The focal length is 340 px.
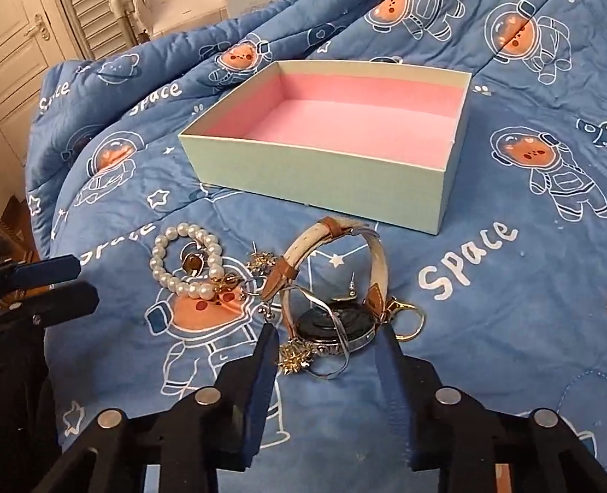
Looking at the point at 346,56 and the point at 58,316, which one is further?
the point at 346,56

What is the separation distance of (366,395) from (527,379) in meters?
0.080

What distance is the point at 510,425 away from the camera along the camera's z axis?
0.063 metres

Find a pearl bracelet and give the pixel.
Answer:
[187, 262]

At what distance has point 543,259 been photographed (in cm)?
16.1

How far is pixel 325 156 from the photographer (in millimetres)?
187

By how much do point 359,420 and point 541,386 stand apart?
0.091m

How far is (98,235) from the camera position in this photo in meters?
0.252

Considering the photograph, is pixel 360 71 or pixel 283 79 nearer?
pixel 360 71

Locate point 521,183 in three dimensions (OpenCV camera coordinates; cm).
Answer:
(15.6, -4.6, 20.2)

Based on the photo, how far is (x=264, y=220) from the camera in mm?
227

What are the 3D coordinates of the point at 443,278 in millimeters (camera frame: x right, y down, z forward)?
(76, 17, 172)

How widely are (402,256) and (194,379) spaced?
13.3 cm

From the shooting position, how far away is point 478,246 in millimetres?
179

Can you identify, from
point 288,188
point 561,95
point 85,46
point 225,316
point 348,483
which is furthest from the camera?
point 85,46

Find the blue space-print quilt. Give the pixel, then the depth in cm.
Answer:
(572, 232), 16.6 cm

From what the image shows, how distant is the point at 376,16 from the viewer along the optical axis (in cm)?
31.4

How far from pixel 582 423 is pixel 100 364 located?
0.269m

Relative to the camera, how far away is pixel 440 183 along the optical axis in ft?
0.532
